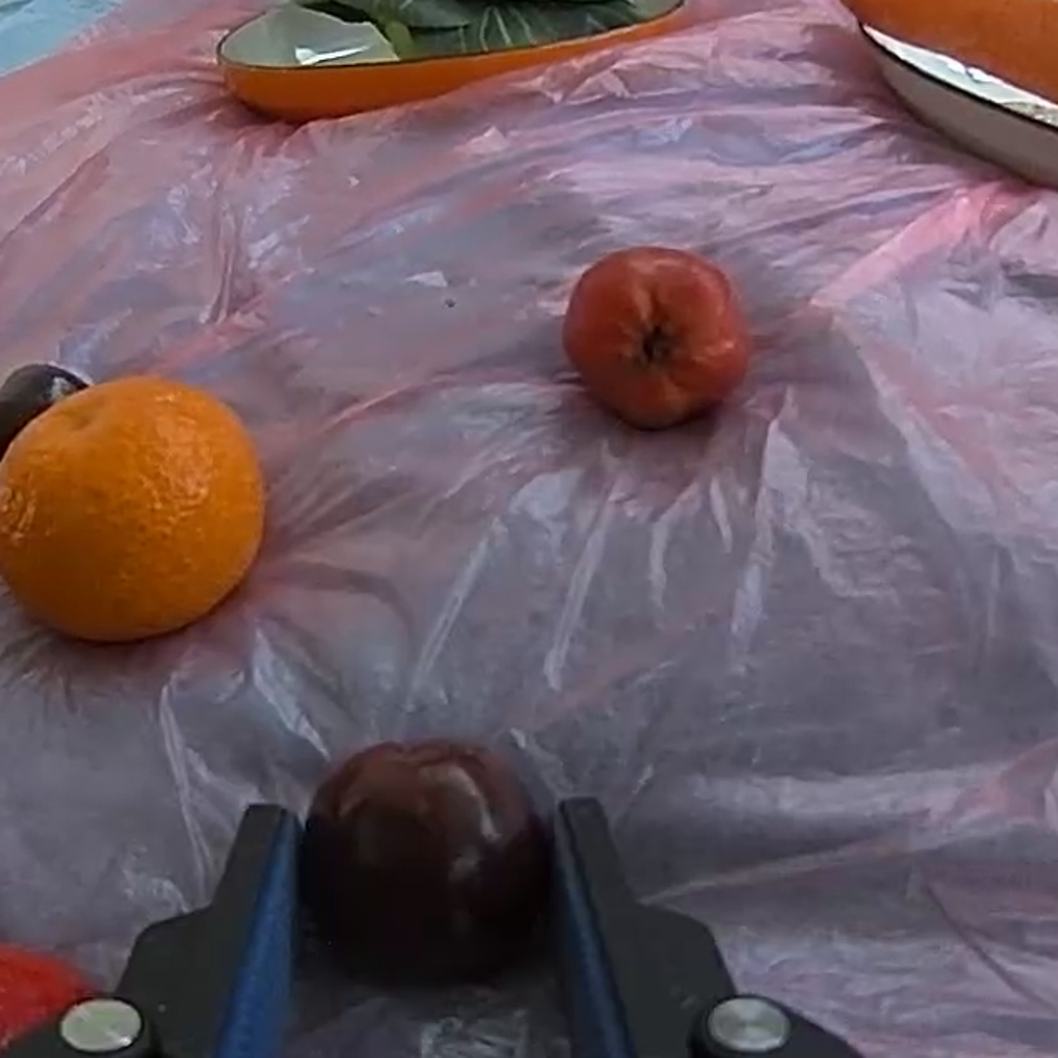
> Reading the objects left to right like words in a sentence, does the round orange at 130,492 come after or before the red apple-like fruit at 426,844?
Before.
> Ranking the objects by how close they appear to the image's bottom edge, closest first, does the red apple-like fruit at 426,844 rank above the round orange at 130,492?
Yes.
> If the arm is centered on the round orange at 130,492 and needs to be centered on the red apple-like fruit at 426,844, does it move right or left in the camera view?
Right.
